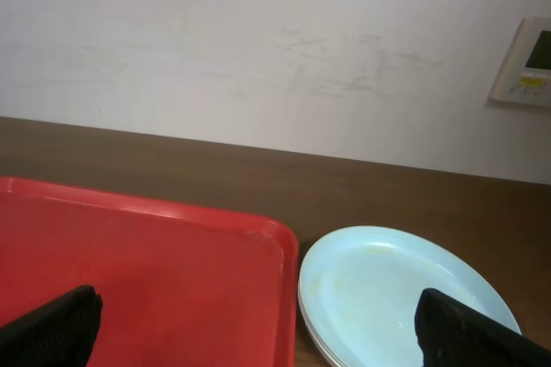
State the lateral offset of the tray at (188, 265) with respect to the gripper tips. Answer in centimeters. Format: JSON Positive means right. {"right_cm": -7.1}
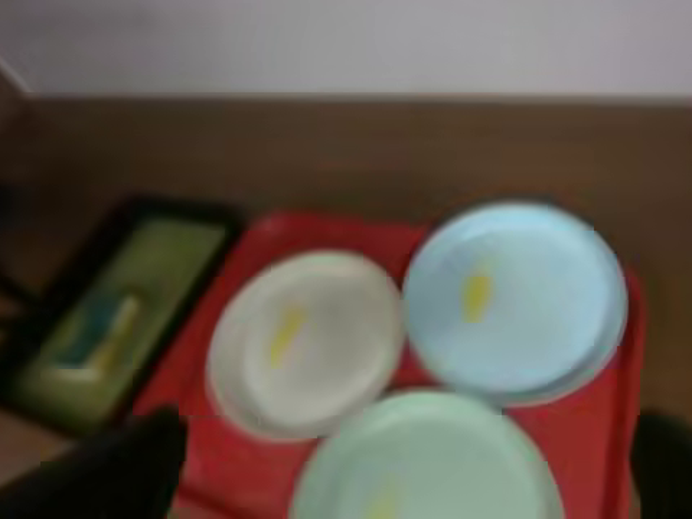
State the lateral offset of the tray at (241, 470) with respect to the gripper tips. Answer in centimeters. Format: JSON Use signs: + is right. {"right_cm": -13.6}
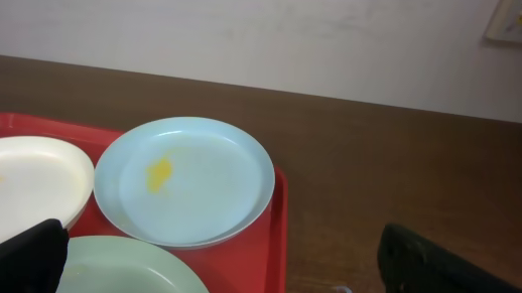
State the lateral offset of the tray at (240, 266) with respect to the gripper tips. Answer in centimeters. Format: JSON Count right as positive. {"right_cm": 1.6}
